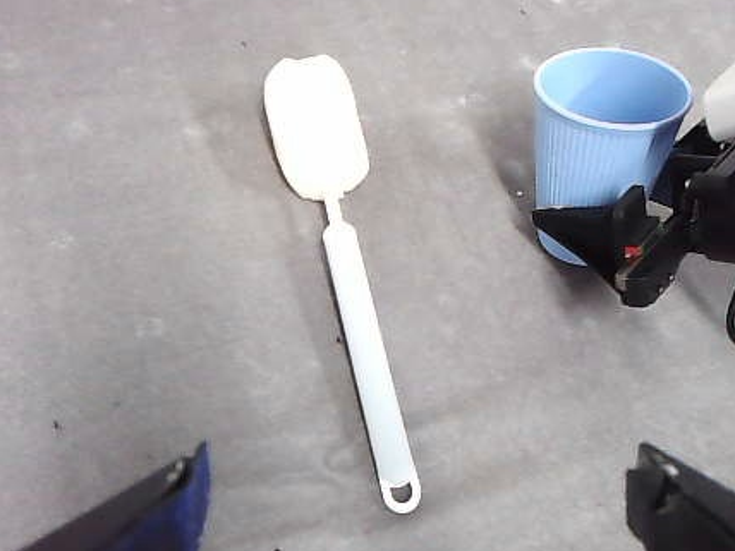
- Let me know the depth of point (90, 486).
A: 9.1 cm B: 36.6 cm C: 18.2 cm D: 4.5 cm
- B
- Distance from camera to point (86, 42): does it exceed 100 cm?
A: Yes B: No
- B
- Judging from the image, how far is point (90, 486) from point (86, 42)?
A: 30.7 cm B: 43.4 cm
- A
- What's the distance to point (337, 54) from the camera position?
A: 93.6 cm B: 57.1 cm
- B
